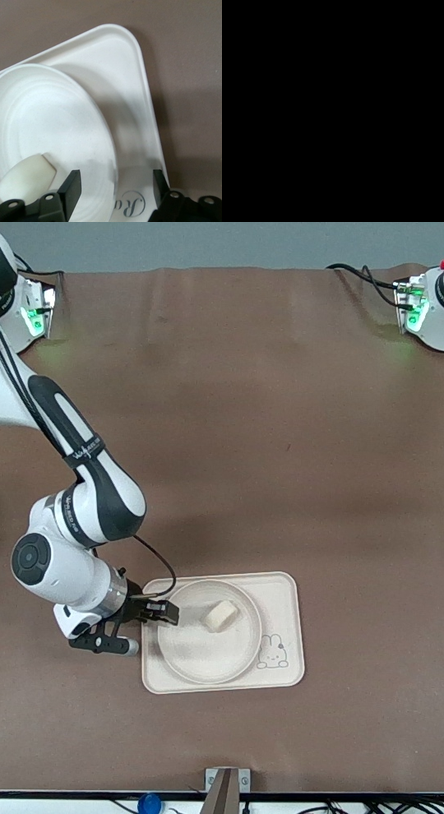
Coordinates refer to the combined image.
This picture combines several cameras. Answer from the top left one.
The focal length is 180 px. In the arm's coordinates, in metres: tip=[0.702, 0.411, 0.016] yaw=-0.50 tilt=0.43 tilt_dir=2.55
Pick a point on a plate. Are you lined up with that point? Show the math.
Plate: at (44, 120)
Where the gripper would land: (119, 174)
Gap right in the picture: about -0.088 m
Gap up in the picture: about 0.049 m
Picture right, in the arm's axes = (cos(yaw), sin(yaw)) = (cos(-0.50), sin(-0.50)) = (0.878, -0.479)
Picture up, in the arm's axes = (-sin(yaw), cos(yaw)) = (0.479, 0.878)
Move = gap right * picture right + gap up * picture up = -0.088 * (0.878, -0.479) + 0.049 * (0.479, 0.878) = (-0.054, 0.085) m
Goal = tip + move = (0.702, 0.411) + (-0.054, 0.085) = (0.648, 0.496) m
Length of the move = sqrt((-0.054)^2 + 0.085^2) = 0.101 m
Lined up (within 0.02 m)? 0.101 >= 0.02, so no
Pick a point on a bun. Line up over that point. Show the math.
Bun: at (26, 178)
Where the gripper would land: (119, 174)
Gap right in the picture: about -0.087 m
Gap up in the picture: about -0.007 m
Picture right, in the arm's axes = (cos(yaw), sin(yaw)) = (cos(-0.50), sin(-0.50)) = (0.878, -0.479)
Picture up, in the arm's axes = (-sin(yaw), cos(yaw)) = (0.479, 0.878)
Move = gap right * picture right + gap up * picture up = -0.087 * (0.878, -0.479) + (-0.007) * (0.479, 0.878) = (-0.080, 0.036) m
Goal = tip + move = (0.702, 0.411) + (-0.080, 0.036) = (0.622, 0.447) m
Length of the move = sqrt((-0.080)^2 + 0.036^2) = 0.088 m
Lined up before moving (within 0.02 m)? 0.088 >= 0.02, so no
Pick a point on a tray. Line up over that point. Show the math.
Tray: at (118, 60)
Where the gripper would land: (119, 174)
Gap right in the picture: about 0.000 m
Gap up in the picture: about 0.106 m
Picture right, in the arm's axes = (cos(yaw), sin(yaw)) = (cos(-0.50), sin(-0.50)) = (0.878, -0.479)
Picture up, in the arm's axes = (-sin(yaw), cos(yaw)) = (0.479, 0.878)
Move = gap right * picture right + gap up * picture up = 0.000 * (0.878, -0.479) + 0.106 * (0.479, 0.878) = (0.051, 0.093) m
Goal = tip + move = (0.702, 0.411) + (0.051, 0.093) = (0.753, 0.504) m
Length of the move = sqrt(0.051^2 + 0.093^2) = 0.106 m
Lined up before moving (within 0.02 m)? 0.106 >= 0.02, so no
